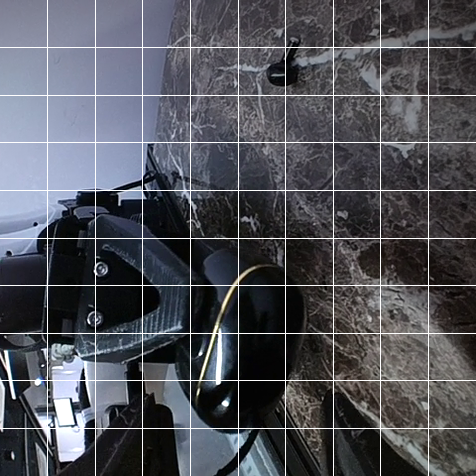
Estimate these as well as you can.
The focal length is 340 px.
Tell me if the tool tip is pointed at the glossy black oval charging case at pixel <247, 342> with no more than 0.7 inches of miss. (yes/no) no
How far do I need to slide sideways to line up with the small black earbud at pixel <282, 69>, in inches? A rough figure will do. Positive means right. 1
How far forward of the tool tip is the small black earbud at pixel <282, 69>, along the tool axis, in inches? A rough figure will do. 6
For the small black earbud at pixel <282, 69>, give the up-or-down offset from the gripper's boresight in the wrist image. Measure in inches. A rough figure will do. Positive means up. 4
